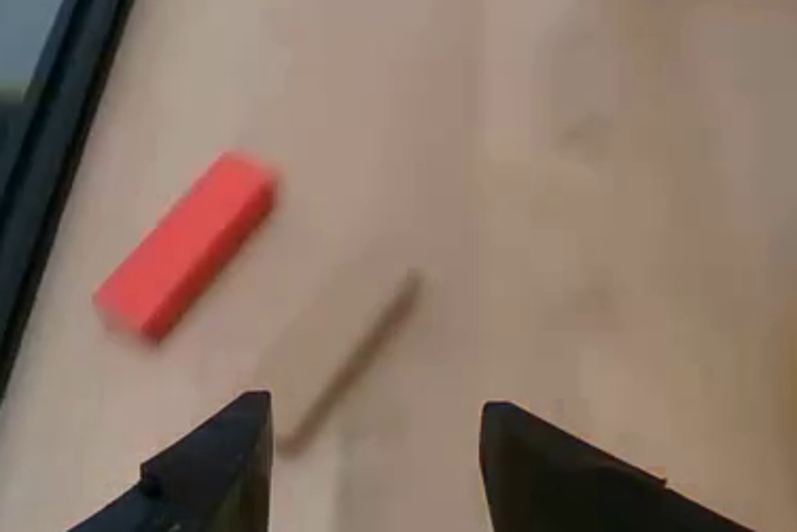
Q: I need the tan block at (348,357) at the red block at (185,244). Do I move it left or right in the picture?
A: left
Q: Starting from the red block at (185,244), which way in the image do you go to reach the tan block at (348,357): up or down?
A: down
